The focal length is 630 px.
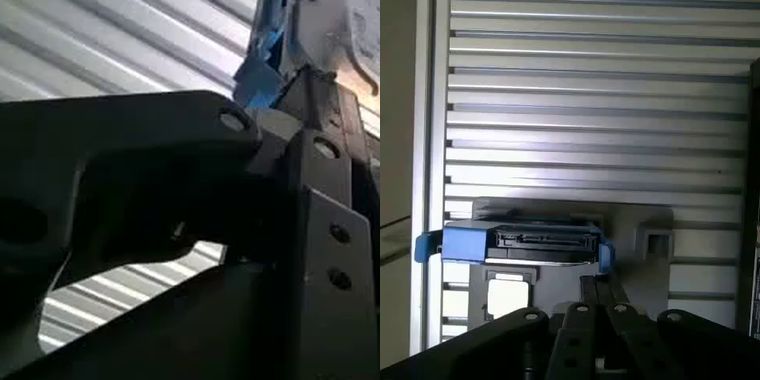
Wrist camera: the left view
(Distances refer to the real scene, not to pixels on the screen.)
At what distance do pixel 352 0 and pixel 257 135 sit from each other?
16.5 cm

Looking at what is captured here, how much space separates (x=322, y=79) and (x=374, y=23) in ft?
0.372

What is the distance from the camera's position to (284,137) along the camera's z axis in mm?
120

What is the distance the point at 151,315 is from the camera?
75 mm

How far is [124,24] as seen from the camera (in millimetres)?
340

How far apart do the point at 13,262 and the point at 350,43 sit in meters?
0.175

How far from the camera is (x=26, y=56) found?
360mm

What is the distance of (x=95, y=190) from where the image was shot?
0.089 m

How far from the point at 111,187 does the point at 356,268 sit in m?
0.036

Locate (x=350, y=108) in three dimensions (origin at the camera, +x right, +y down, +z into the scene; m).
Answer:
(0.037, -0.019, 0.140)

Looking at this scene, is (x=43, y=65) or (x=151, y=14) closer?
(x=151, y=14)

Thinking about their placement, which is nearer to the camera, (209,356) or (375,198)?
(209,356)

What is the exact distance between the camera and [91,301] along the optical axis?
1.562ft

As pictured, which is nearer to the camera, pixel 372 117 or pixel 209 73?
pixel 372 117

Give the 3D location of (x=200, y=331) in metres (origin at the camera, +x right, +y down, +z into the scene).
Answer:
(0.001, 0.016, 0.074)

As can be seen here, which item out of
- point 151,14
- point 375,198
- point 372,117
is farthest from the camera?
point 151,14

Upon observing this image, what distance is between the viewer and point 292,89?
14.8 cm

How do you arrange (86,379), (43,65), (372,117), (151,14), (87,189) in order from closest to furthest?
1. (86,379)
2. (87,189)
3. (372,117)
4. (151,14)
5. (43,65)

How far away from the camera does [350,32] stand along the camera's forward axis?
222mm

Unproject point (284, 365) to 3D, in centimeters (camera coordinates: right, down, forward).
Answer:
(1.0, 1.8, 6.6)

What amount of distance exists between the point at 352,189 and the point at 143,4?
0.245m

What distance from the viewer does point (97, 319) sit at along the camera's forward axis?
0.487 meters

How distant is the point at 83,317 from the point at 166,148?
412mm
